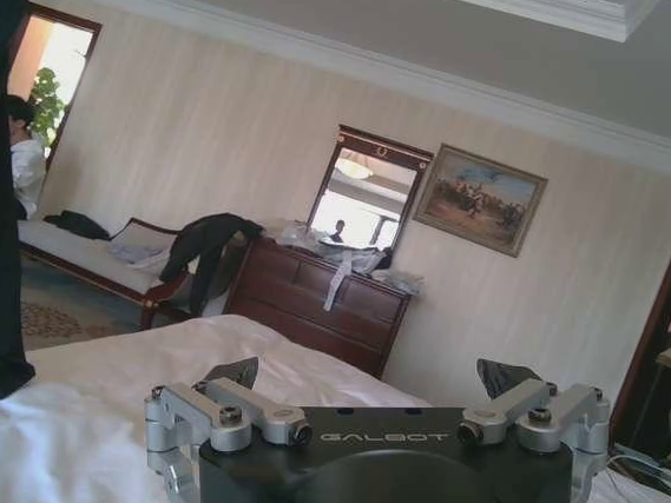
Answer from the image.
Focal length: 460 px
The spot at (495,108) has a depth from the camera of 3.44 meters.
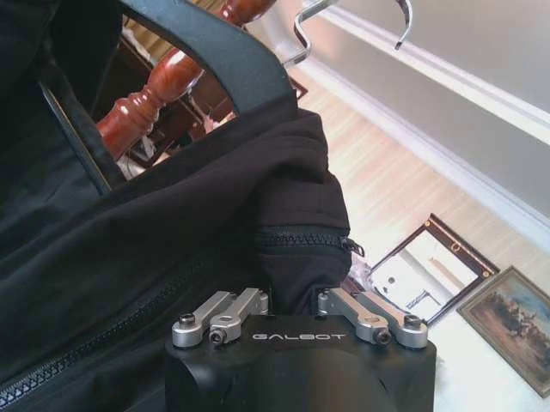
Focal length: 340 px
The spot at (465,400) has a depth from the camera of 2.70 meters.
